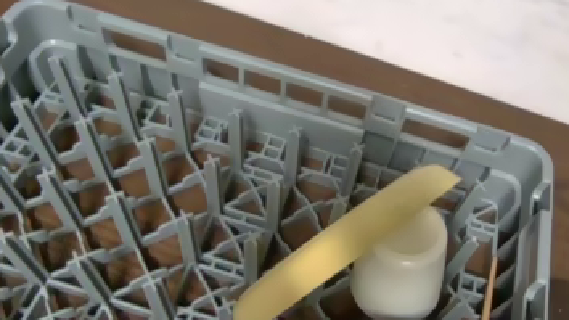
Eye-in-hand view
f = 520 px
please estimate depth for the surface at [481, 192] 48.6 cm.
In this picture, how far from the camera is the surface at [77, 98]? 53.2 cm.
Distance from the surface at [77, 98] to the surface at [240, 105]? 15.7 cm.
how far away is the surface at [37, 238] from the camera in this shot 46.4 cm.
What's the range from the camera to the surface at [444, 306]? 43.7 cm.
